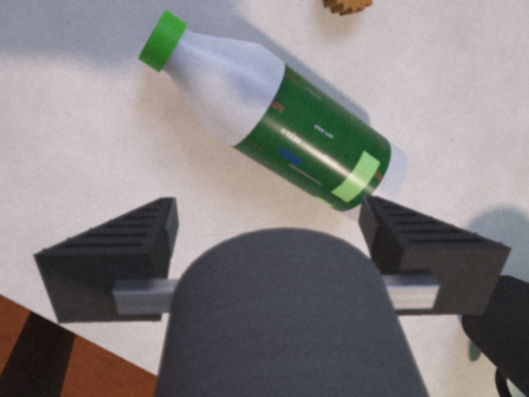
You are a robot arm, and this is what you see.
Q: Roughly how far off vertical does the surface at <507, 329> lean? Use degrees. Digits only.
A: 5
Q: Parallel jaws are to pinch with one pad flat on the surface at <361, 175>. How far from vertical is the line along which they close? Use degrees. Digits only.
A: 4
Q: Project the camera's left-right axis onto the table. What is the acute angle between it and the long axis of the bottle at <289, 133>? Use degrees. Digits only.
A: 33
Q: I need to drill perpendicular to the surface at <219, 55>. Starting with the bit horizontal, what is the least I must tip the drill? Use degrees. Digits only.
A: 54
